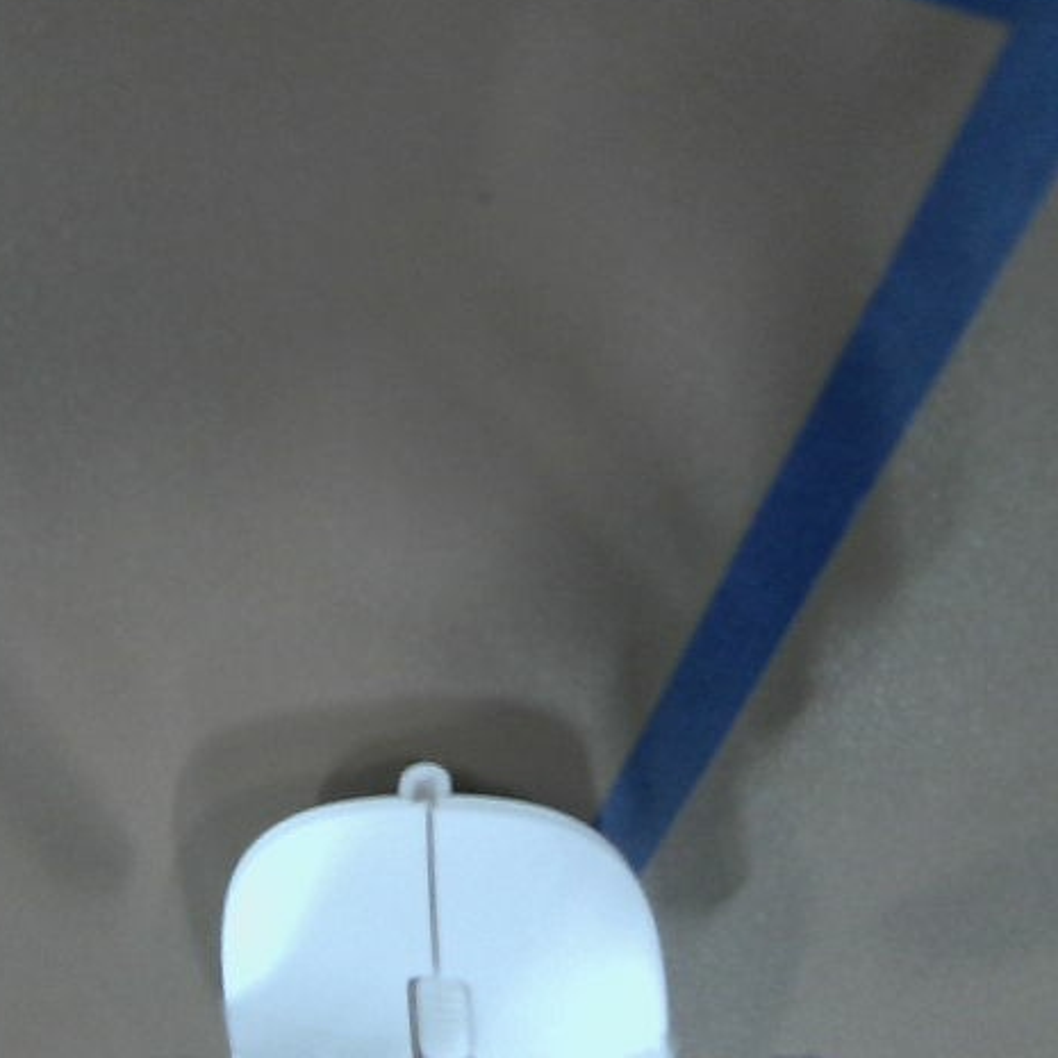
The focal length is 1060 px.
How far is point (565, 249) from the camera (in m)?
0.096
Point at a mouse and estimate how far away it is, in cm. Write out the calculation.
Pixel: (433, 920)
Edge pixels: (224, 910), (649, 910)
Apparent size = 649 - 224 = 425 px
Real size ≈ 5.2 cm
Distance from the camera = focal length * real size / apparent size = 1060 * 5.2 / 425 = 13.0 cm
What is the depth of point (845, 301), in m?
0.098
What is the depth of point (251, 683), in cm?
12.7
